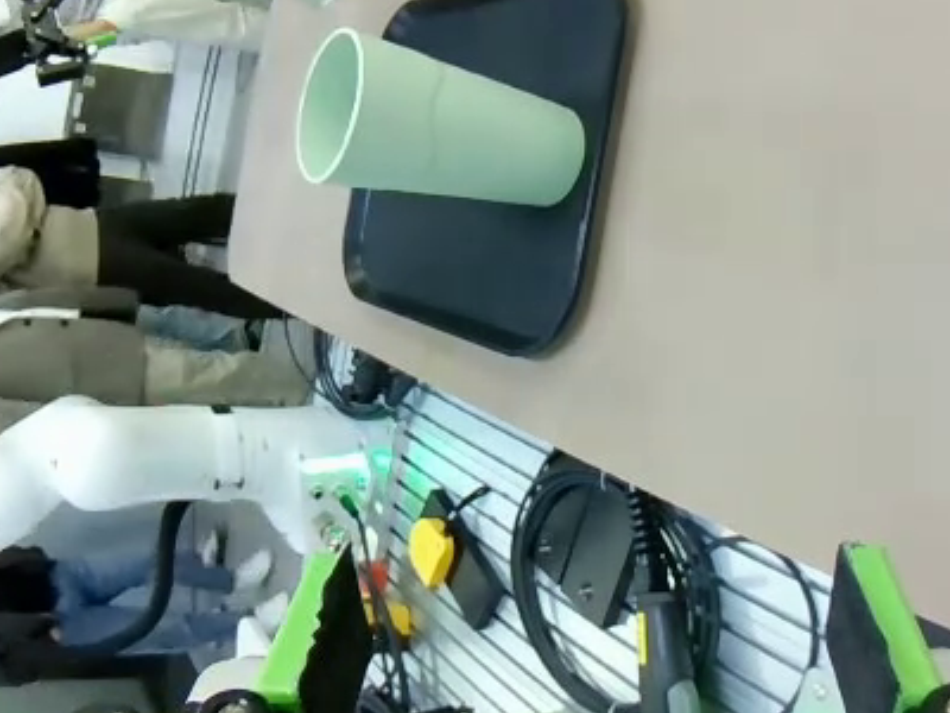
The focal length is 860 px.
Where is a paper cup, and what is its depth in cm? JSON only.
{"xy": [390, 117], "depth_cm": 43.0}
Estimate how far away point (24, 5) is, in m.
0.78
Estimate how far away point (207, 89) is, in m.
3.95
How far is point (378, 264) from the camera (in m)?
0.73
